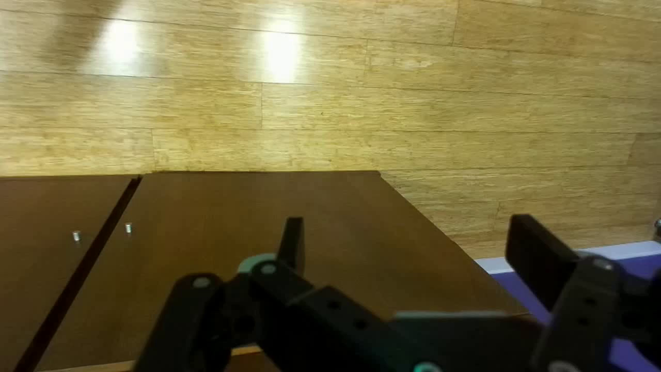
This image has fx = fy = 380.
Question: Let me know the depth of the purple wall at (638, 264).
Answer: 190.6 cm

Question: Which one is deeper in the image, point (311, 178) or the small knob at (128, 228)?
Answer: Point (311, 178)

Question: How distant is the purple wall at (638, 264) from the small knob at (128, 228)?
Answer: 227.6 cm

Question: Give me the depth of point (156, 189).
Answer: 100.3 cm

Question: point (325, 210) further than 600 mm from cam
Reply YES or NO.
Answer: YES

